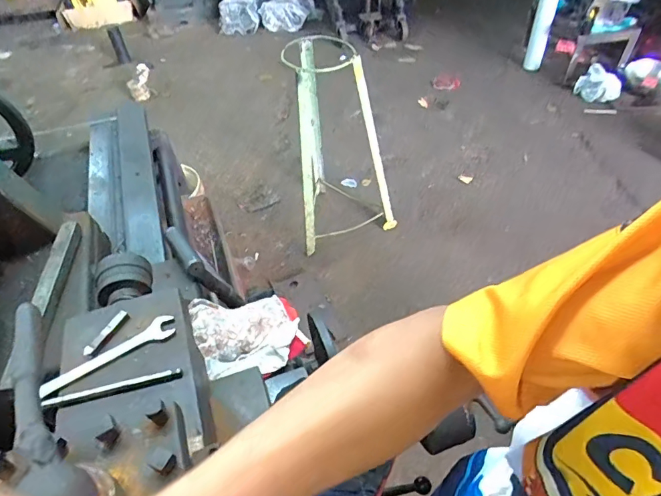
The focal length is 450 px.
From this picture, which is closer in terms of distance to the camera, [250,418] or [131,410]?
[131,410]

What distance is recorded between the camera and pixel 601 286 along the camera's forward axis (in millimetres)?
241

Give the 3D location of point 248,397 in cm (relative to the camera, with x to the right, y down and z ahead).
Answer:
(-9.9, 18.2, 54.3)

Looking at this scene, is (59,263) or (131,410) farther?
(59,263)

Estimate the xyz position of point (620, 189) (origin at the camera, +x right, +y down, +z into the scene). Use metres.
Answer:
(1.566, -0.316, 2.410)

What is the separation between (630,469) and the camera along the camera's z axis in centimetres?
26.9

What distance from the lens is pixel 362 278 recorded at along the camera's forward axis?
1999mm

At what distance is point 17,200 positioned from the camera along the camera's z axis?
0.701m

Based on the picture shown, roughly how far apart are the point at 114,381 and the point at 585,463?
1.419 ft

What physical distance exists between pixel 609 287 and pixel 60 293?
722 millimetres

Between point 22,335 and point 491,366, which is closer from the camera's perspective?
point 491,366

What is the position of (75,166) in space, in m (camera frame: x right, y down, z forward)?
(-0.688, -0.221, 1.207)

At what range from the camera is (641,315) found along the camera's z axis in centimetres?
22.6

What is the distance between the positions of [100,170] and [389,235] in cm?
127.6

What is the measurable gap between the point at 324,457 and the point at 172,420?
0.165 metres

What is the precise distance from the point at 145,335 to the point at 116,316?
0.139 feet

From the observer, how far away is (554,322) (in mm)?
251

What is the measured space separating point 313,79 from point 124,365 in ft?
4.254

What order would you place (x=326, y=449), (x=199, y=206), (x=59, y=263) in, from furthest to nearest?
(x=199, y=206) → (x=59, y=263) → (x=326, y=449)

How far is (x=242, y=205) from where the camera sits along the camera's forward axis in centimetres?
212.1

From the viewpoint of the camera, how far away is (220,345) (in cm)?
65.1

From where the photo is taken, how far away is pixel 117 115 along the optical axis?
3.923 ft

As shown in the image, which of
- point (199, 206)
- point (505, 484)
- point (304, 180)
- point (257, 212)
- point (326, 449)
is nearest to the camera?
point (326, 449)
